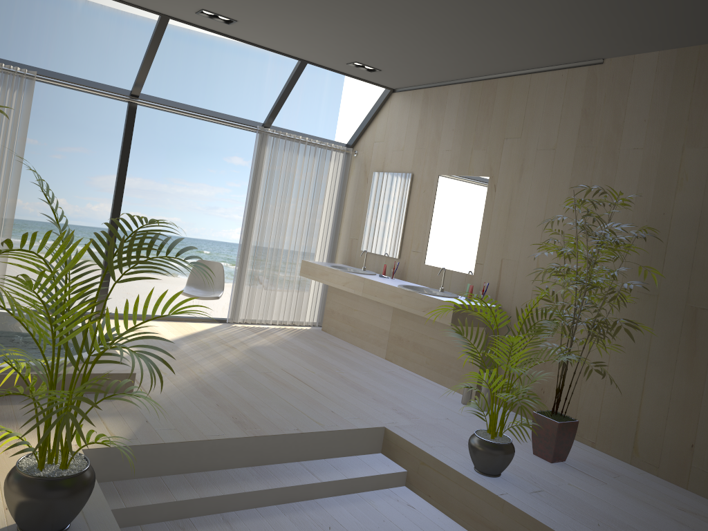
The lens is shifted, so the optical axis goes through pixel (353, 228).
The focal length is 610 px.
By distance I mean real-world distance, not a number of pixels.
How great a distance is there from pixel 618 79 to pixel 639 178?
76 centimetres

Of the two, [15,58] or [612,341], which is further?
[15,58]

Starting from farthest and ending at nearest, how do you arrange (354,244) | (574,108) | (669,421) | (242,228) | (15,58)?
(15,58)
(354,244)
(242,228)
(574,108)
(669,421)

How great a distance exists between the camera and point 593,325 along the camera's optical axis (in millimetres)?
3789

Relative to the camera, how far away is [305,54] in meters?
5.74

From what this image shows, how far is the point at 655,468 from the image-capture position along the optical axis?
12.6 ft

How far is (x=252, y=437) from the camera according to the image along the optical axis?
11.2ft

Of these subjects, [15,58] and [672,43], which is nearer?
[672,43]

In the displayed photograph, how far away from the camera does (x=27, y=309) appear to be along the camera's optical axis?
2035 millimetres

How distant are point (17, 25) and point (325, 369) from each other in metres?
12.9

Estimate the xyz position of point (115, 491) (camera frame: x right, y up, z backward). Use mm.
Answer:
(-1130, -1249, -2904)

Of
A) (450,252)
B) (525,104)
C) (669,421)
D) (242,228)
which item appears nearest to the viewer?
(669,421)

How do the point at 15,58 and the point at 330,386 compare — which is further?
the point at 15,58

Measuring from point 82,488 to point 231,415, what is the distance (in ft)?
5.13

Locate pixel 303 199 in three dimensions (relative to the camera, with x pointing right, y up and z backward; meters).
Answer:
(-0.55, 0.32, -6.77)

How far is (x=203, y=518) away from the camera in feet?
9.76

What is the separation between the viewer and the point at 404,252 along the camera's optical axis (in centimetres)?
613

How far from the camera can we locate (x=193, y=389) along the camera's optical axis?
408 centimetres

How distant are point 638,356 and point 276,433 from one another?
2394 mm

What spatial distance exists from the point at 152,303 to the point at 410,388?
12398 mm

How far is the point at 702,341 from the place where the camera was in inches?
146

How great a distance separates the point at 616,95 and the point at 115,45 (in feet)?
45.1

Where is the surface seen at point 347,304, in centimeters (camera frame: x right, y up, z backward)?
(-7, -82, -659)
